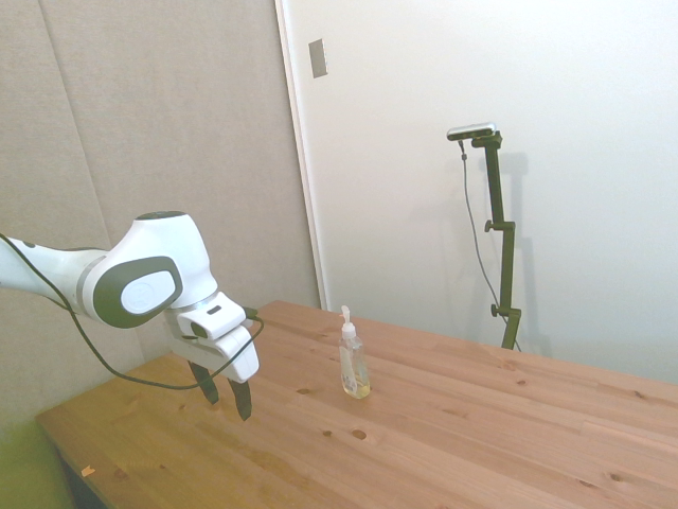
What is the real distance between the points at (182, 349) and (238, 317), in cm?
15.9
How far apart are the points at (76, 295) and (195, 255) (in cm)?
15.3
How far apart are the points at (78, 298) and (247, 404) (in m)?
0.297
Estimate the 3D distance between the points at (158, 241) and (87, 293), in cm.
10.4
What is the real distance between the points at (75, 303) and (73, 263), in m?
0.058
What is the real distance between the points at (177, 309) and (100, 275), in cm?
12.0
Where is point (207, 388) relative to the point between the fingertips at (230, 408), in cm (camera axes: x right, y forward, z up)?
-4.2, 0.8, 3.2
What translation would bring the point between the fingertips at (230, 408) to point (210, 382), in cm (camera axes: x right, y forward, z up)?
-3.8, 1.2, 4.1
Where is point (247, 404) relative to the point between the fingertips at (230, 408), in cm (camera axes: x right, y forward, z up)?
3.7, -3.8, 2.1
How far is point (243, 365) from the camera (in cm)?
60.3
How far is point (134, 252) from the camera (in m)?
0.537
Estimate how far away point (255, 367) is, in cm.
62.0
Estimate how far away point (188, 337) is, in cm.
63.3
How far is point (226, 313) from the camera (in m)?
0.604
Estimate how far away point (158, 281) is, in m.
0.538
